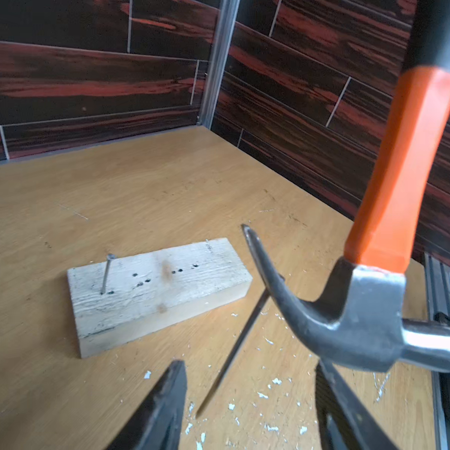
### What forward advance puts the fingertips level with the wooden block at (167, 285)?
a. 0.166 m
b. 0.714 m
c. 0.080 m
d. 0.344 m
a

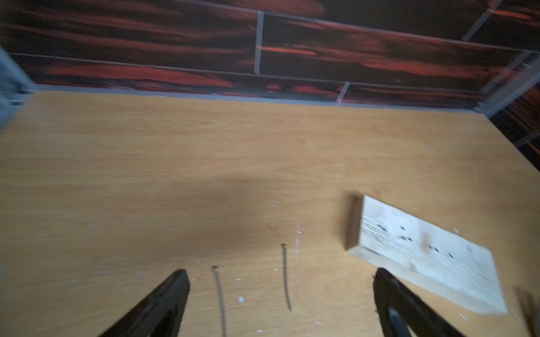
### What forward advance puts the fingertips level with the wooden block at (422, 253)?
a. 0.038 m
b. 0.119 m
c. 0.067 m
b

